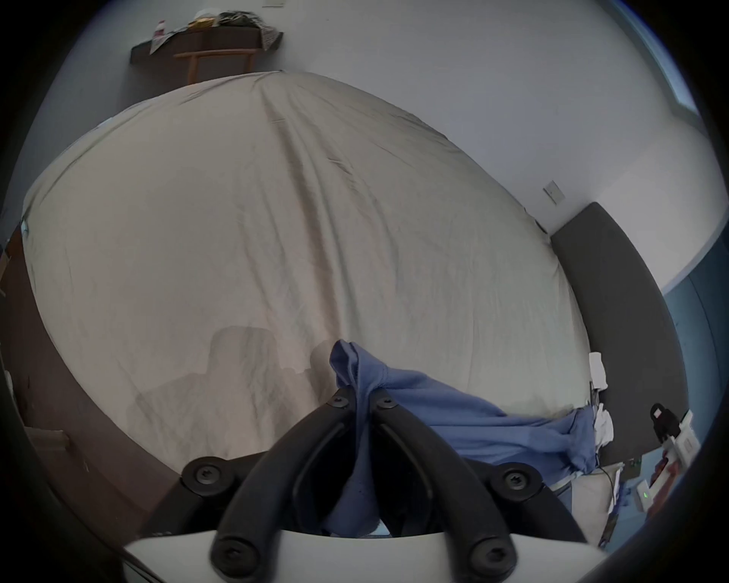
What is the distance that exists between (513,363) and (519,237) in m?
0.569

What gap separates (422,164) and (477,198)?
224 millimetres

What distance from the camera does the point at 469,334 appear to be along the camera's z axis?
26.1 cm

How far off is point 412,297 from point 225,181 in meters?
0.269

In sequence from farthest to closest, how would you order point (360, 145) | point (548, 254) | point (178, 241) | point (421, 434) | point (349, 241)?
point (548, 254)
point (360, 145)
point (349, 241)
point (178, 241)
point (421, 434)

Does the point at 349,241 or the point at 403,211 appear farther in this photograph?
the point at 403,211

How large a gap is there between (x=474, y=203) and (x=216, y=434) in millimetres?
705

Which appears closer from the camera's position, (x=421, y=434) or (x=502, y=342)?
(x=421, y=434)

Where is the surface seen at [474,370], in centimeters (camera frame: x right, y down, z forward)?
(13.6, 9.6, 23.6)

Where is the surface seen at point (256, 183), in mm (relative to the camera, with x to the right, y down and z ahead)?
(-134, -134, 224)

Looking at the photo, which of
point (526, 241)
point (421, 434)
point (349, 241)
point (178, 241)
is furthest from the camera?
point (526, 241)

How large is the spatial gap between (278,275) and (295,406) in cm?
11.2

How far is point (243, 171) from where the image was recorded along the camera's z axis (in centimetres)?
22.4

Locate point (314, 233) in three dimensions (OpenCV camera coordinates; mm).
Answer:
(-54, -64, 226)

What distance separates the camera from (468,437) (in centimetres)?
16.5

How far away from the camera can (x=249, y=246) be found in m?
0.184

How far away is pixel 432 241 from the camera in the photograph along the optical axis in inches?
12.72

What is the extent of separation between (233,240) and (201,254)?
0.034 meters

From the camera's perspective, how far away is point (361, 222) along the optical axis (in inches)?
10.56

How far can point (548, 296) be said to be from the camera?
0.522 meters

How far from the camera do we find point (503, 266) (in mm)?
421

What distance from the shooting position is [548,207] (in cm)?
105.8

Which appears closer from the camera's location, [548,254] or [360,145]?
[360,145]
